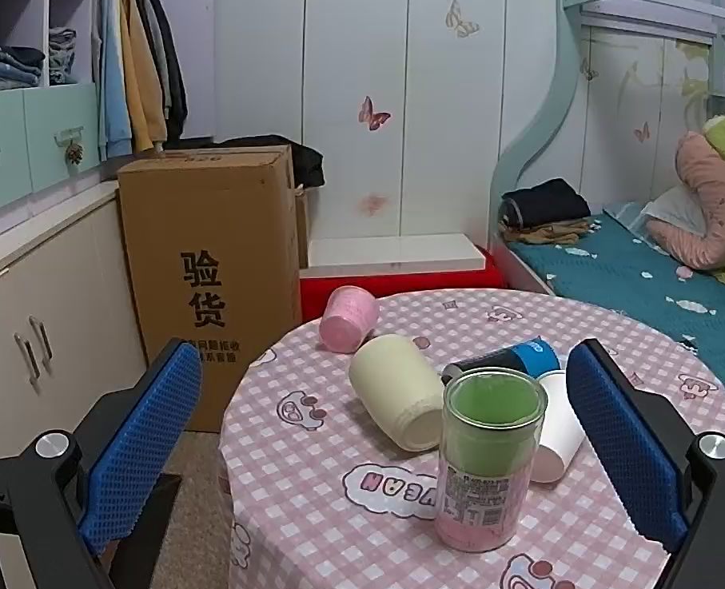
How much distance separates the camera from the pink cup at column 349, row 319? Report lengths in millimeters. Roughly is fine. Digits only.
577

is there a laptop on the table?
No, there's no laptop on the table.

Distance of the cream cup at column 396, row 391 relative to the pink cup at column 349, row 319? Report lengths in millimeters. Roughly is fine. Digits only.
170

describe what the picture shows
A gripper with blue textured pads is facing a round table with several cups and containers on it, with a big brown carton, cabinets and a bed behind.

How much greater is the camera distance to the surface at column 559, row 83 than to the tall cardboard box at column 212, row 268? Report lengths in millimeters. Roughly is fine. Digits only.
487

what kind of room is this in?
It looks like a bedroom, with a bed on the right and clothes hanging on the left.

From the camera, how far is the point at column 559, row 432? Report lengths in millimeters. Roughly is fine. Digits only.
368

